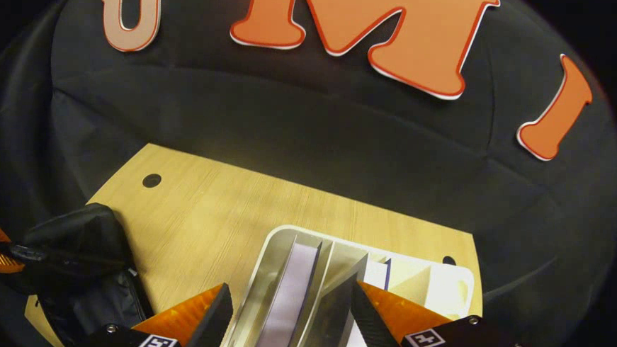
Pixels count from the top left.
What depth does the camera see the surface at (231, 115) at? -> Around 0.466 m.
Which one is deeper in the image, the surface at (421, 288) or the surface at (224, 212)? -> The surface at (224, 212).
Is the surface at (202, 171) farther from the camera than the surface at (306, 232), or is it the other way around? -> The surface at (202, 171).
